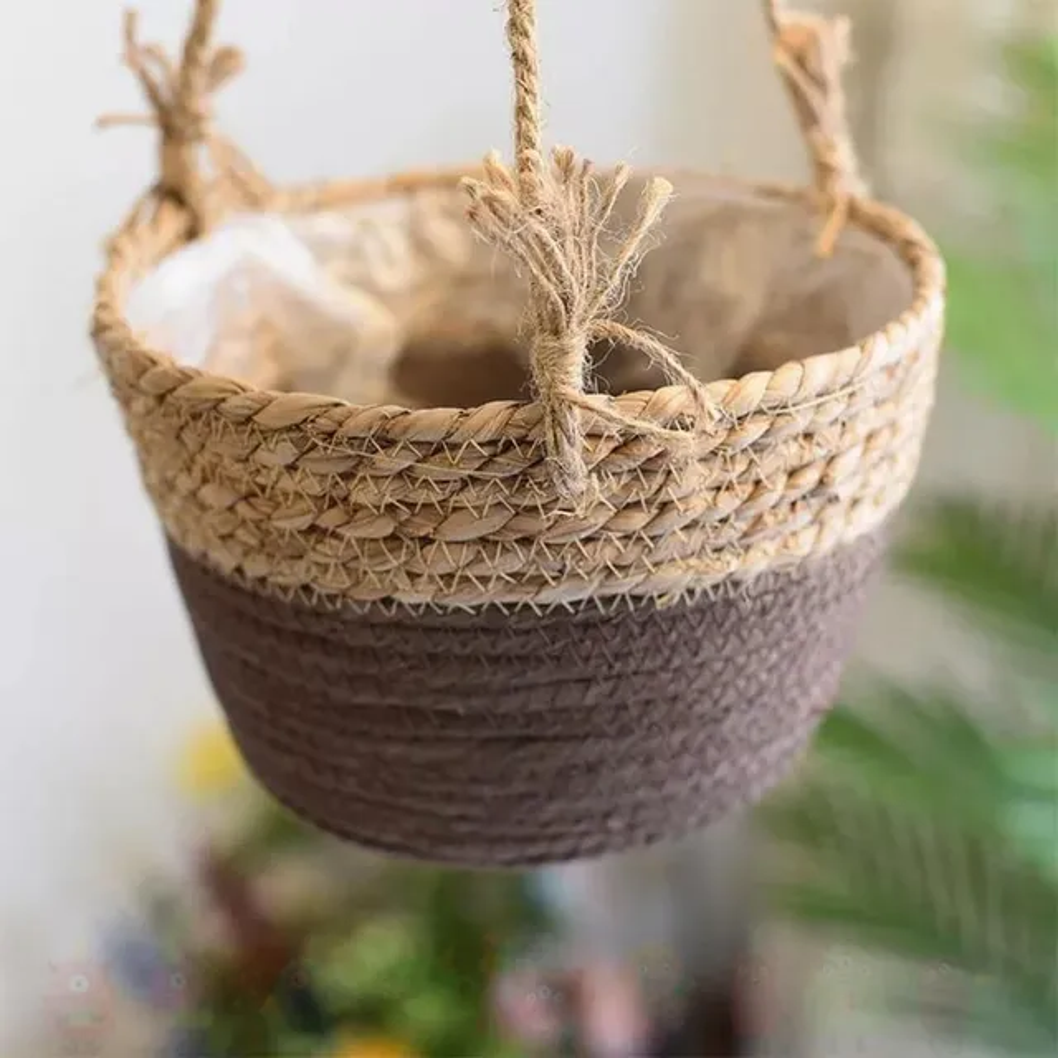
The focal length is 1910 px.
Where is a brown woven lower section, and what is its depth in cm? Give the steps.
Position in the image: (528, 710)
Opposite edges: (235, 724), (835, 690)
Span in pixels = √((835 - 235)² + (724 - 690)²) = 601 px
True span ≈ 13.8 cm
Depth = focal length × true span / span in pixels = 1910 × 13.8 / 601 = 43.9 cm
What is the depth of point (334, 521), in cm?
40.3
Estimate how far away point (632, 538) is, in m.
0.401
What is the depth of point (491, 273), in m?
0.569
